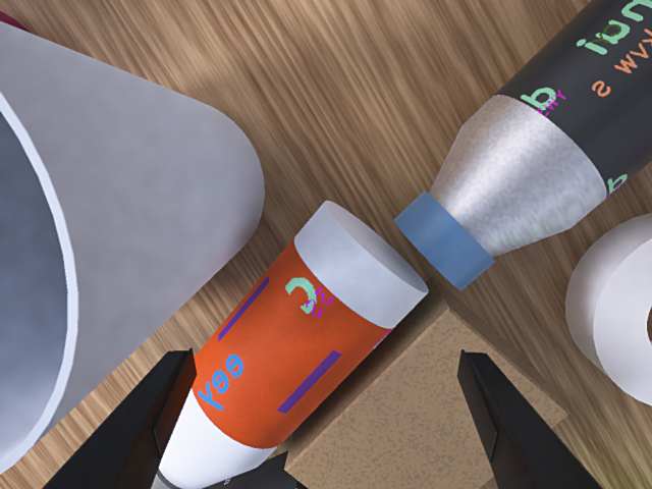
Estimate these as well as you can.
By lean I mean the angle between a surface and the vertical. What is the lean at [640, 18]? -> ~55°
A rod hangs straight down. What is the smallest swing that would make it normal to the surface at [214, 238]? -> ~88°
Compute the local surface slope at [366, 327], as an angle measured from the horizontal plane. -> ~29°
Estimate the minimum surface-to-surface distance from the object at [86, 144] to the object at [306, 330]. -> ~1cm
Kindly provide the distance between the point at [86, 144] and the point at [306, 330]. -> ~8cm
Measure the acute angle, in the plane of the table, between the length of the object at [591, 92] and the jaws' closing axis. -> ~45°
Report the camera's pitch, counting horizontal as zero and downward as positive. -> ~76°
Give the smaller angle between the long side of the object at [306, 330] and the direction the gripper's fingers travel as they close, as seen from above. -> ~50°
